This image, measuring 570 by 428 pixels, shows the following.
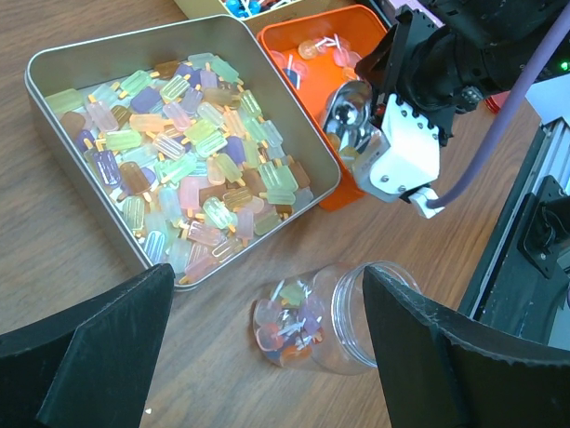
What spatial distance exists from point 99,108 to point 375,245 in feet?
0.96

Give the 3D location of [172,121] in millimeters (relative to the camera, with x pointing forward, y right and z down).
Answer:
(316, -98, -81)

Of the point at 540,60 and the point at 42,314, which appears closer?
the point at 540,60

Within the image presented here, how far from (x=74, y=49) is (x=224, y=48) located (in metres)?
0.14

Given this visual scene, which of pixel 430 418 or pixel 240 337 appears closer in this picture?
pixel 430 418

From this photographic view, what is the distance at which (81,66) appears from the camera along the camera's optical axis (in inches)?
10.71

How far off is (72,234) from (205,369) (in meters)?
0.14

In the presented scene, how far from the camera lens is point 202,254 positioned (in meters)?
0.30

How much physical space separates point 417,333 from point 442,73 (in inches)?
9.02

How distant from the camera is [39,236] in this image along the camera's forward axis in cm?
25.2

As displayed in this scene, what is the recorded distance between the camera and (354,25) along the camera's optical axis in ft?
1.49

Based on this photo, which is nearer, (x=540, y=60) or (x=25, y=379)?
(x=25, y=379)

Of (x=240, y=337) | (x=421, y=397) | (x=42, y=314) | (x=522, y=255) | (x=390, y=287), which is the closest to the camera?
(x=421, y=397)

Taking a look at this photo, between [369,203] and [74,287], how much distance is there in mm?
296

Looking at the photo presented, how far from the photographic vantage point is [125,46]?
0.28m

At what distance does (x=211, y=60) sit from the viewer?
35.1 cm

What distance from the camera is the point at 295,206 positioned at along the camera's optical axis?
1.142 ft

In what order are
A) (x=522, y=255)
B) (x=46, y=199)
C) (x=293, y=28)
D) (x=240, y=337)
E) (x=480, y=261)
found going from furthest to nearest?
(x=522, y=255) → (x=480, y=261) → (x=293, y=28) → (x=240, y=337) → (x=46, y=199)

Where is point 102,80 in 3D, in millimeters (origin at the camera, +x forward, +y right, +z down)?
(301, -152, -112)

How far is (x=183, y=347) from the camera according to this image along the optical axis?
274 mm

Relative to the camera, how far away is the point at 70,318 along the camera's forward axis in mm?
88

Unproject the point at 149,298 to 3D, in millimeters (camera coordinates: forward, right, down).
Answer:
(121, -46, 28)

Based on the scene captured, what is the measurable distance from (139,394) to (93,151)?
22.6 cm
